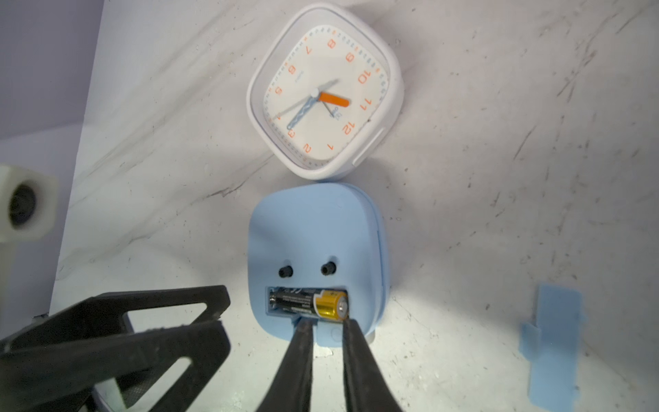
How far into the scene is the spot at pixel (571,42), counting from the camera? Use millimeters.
126
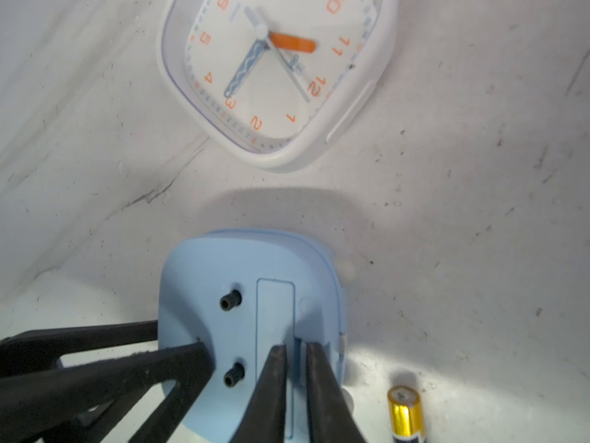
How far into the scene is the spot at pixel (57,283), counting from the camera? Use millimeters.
230
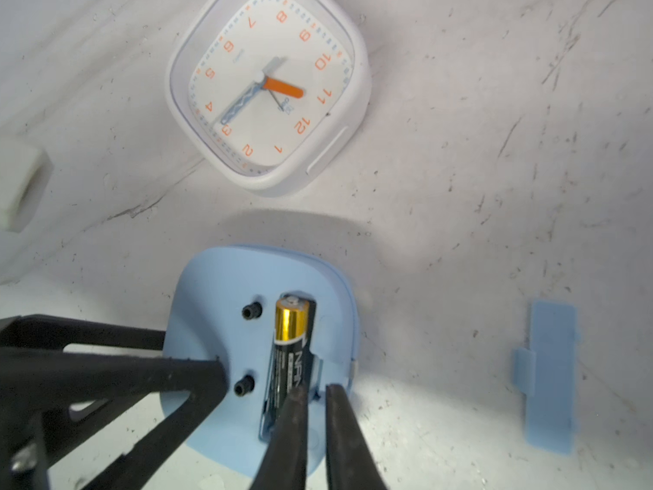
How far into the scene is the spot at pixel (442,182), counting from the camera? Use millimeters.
150
